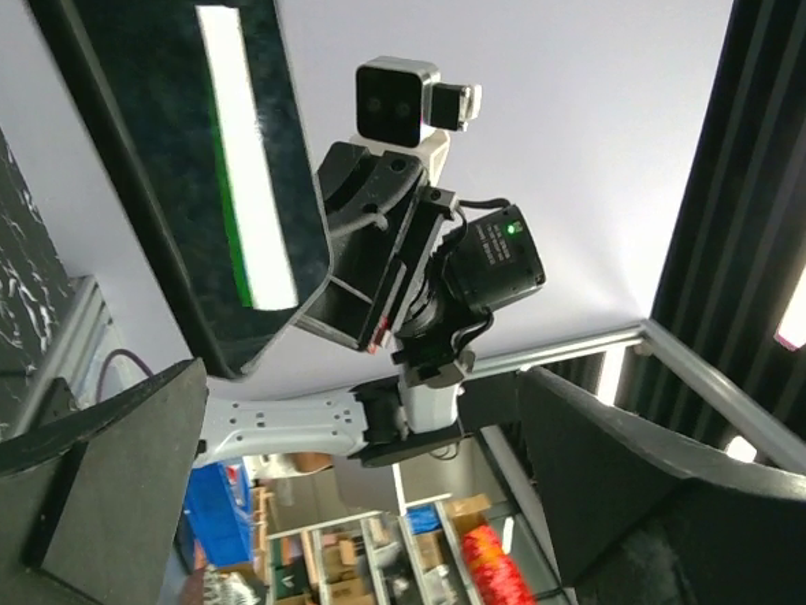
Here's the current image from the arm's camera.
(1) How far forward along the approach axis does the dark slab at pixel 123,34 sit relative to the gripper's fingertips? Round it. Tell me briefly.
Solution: 4 cm from the fingertips.
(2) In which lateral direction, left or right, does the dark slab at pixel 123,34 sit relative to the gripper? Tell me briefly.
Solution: left
